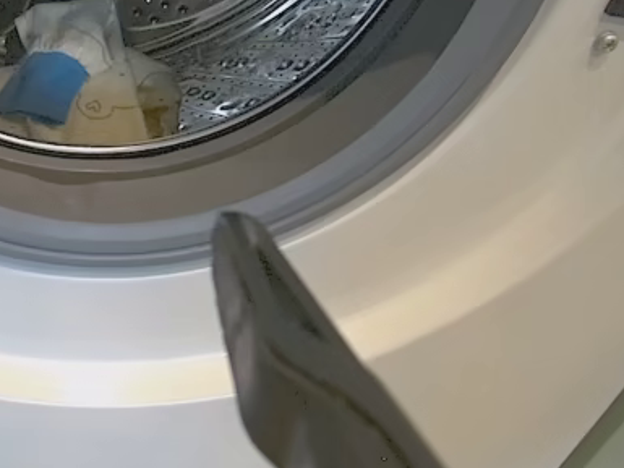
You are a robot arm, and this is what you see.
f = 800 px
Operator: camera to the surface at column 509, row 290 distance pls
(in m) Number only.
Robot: 0.424
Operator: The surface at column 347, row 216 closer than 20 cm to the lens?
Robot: no
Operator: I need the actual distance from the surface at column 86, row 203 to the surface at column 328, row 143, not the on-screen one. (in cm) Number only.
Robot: 11.8
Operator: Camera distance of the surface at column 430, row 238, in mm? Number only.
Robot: 416
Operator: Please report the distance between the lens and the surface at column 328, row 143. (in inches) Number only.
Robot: 15.1
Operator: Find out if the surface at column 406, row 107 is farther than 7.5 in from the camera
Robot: yes
